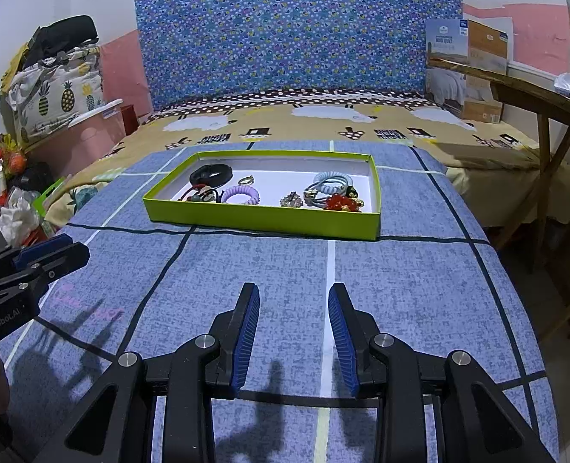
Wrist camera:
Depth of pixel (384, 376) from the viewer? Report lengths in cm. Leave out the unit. 6.5
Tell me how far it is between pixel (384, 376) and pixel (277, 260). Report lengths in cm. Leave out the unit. 18.2
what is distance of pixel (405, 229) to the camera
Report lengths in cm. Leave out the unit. 26.1
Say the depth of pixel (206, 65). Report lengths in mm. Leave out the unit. 1235
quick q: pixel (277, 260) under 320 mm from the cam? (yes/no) yes
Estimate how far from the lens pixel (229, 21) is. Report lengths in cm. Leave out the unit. 106.9
